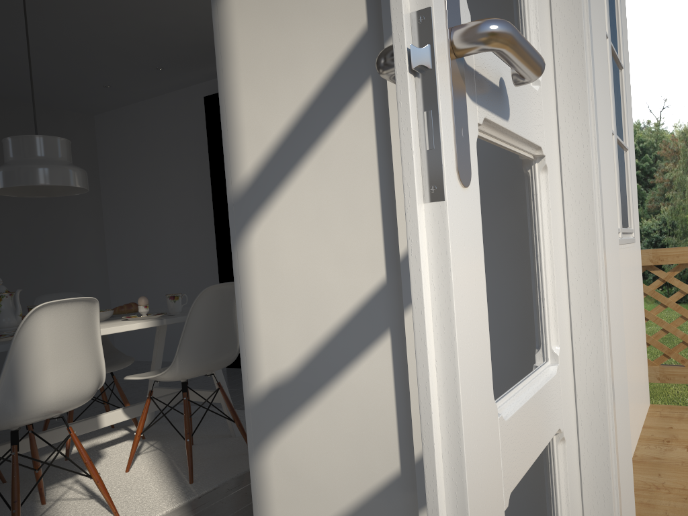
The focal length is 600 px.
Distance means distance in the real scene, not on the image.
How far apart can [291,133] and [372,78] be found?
25 centimetres

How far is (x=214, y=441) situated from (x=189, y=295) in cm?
292

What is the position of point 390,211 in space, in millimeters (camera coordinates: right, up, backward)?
(104, 155, -1331)

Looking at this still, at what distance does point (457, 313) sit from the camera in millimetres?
581

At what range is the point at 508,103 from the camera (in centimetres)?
77

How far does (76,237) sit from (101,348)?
4362 mm

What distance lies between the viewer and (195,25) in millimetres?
4160

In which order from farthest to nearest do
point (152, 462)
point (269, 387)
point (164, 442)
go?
point (164, 442) → point (152, 462) → point (269, 387)

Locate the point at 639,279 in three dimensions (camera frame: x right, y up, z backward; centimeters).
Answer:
(183, 1, -369)

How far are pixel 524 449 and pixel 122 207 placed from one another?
5.97 m

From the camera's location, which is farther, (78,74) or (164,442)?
(78,74)

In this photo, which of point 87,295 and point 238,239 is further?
point 87,295

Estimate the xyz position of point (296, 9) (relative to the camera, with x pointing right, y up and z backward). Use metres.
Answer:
(-0.11, 0.65, -1.42)

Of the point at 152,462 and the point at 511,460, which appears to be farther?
the point at 152,462

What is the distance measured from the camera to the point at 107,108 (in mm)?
6000

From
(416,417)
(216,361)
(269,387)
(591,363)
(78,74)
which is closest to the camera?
(591,363)

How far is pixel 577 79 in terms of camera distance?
1010 mm

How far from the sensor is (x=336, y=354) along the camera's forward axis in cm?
143

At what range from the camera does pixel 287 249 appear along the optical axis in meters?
1.49

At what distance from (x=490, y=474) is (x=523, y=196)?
64 cm

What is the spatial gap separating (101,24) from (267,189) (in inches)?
129

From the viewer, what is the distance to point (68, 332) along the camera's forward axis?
1913 millimetres

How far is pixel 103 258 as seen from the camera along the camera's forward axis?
6.24 metres
